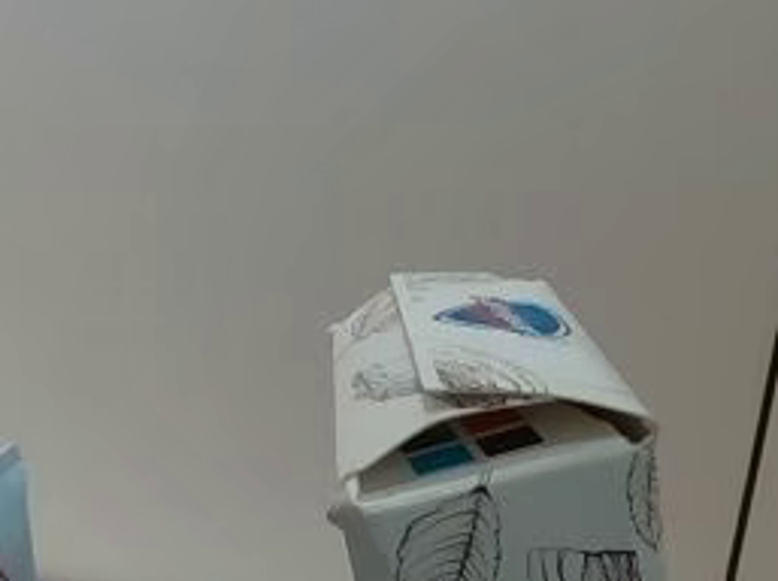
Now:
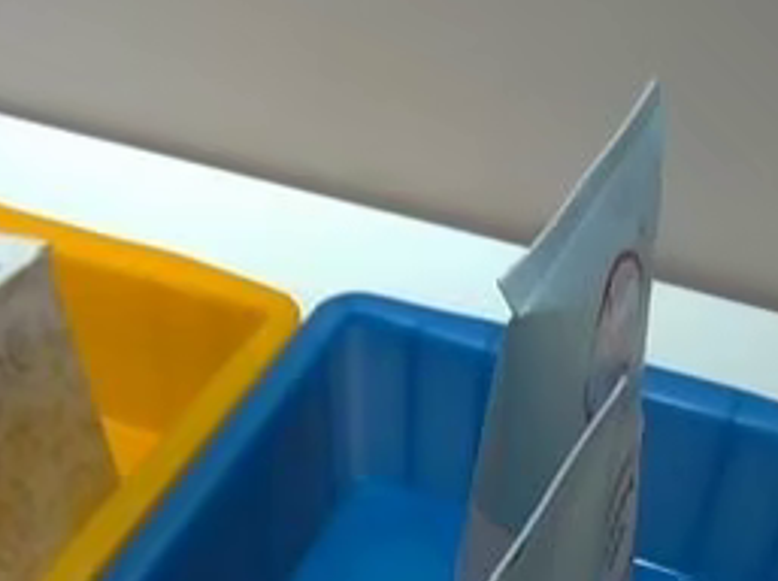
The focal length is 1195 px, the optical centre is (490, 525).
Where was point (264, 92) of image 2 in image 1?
out of view
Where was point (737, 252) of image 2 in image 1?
out of view
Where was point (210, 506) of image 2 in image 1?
out of view
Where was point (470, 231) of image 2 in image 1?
out of view
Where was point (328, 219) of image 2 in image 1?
out of view
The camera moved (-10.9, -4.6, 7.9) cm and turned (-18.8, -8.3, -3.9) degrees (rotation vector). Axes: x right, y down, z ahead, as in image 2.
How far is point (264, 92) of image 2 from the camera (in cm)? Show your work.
In image 1: out of view, so can't triangulate
Estimated depth ≈ 50.4 cm
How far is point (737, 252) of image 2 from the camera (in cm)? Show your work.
In image 1: out of view, so can't triangulate
Estimated depth ≈ 48.6 cm
